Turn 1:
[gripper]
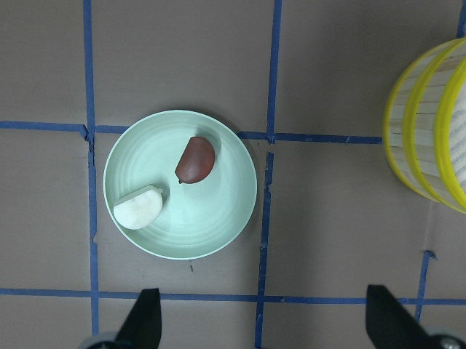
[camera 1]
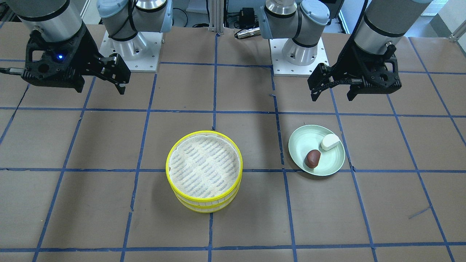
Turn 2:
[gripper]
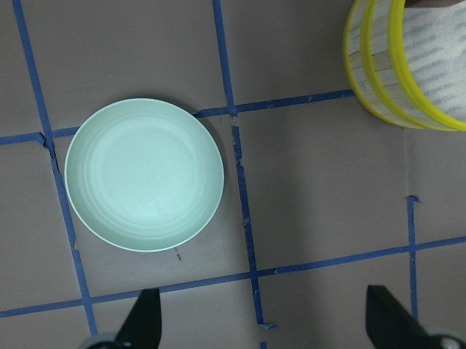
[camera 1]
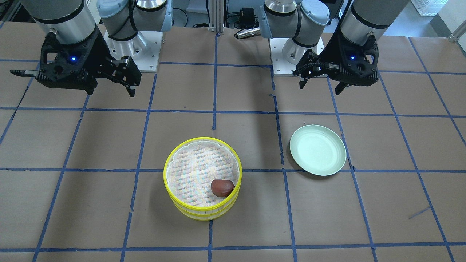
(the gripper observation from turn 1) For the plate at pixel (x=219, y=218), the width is 20.2 cm.
